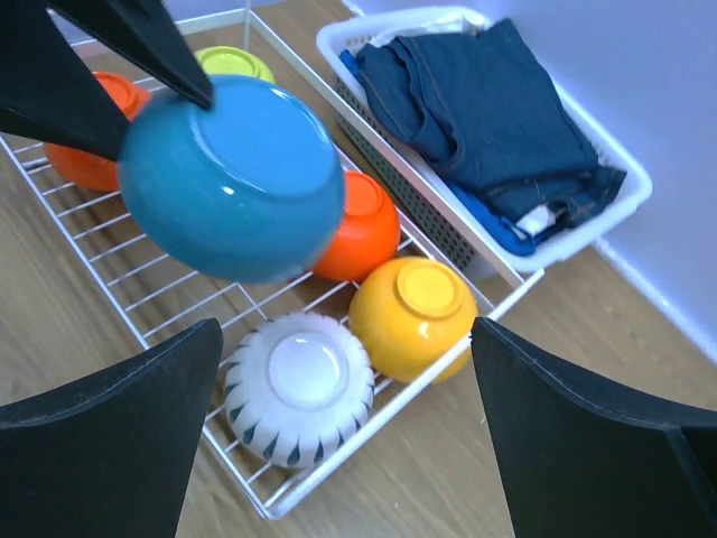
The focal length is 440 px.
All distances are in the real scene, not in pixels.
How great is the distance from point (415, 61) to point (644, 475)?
467 millimetres

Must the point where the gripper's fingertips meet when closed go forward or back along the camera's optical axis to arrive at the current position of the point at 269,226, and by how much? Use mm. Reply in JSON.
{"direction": "forward", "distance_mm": 43}

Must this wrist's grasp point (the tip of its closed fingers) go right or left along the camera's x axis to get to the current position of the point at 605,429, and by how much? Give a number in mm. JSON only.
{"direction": "right", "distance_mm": 43}

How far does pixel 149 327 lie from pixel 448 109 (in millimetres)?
344

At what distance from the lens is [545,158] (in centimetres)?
44.3

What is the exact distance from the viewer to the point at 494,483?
38.7cm

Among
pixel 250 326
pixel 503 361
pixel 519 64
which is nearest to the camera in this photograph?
pixel 503 361

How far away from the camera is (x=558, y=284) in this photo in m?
0.526

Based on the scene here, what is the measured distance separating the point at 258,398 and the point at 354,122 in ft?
0.887

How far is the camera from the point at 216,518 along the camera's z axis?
0.322 m

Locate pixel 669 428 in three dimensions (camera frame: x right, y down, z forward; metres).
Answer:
(0.038, 0.019, 0.054)

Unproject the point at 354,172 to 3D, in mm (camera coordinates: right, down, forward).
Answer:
(-6, -88, 390)

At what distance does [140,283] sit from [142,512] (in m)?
0.336

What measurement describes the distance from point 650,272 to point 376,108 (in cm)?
42.4

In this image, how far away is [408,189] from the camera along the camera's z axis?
47.4 cm

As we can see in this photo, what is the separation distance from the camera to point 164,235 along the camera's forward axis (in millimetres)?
190

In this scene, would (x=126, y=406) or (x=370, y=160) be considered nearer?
(x=126, y=406)

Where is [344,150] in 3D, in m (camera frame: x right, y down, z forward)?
(-0.021, -0.147, 0.536)

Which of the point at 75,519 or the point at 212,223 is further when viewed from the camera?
the point at 212,223

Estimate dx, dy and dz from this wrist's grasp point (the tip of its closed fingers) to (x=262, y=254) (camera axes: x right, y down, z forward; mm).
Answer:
(-38, -27, 49)

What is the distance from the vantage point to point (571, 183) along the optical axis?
18.10 inches

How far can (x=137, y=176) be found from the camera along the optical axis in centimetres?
18.7

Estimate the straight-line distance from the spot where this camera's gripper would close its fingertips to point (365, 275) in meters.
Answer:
0.244

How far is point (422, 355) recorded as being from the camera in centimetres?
33.0

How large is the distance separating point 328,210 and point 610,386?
152 millimetres

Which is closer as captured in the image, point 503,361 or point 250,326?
point 503,361

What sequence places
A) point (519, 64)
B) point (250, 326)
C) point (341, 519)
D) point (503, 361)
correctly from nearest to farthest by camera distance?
point (503, 361)
point (341, 519)
point (250, 326)
point (519, 64)
